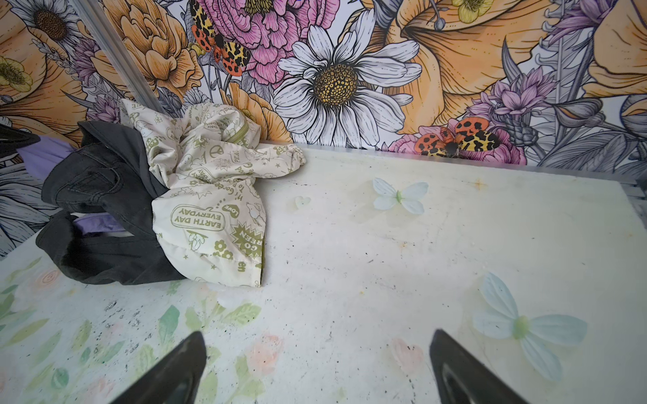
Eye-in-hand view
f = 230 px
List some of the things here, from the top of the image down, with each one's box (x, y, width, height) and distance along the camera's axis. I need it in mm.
cream printed shirt: [121, 99, 184, 188]; 354 mm
purple cloth: [73, 212, 52, 23]; 399 mm

